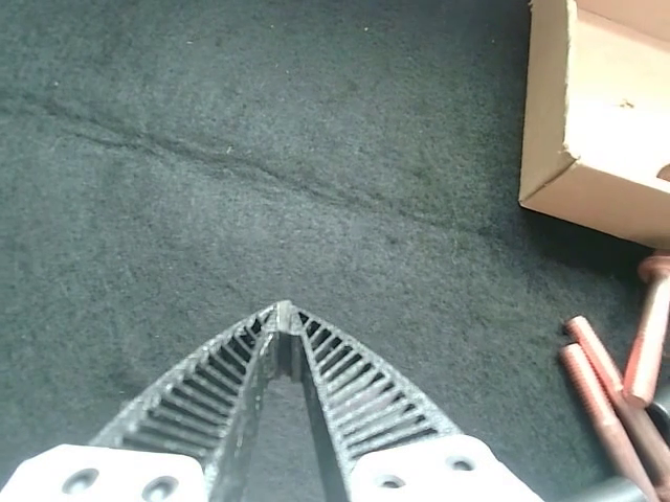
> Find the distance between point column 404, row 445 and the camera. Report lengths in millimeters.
82
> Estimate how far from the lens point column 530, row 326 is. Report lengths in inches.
6.9
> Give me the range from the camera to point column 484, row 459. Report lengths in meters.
0.074
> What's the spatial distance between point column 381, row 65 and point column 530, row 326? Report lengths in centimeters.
12.2
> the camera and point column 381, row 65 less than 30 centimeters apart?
Yes.
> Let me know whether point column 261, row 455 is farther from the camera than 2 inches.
Yes.
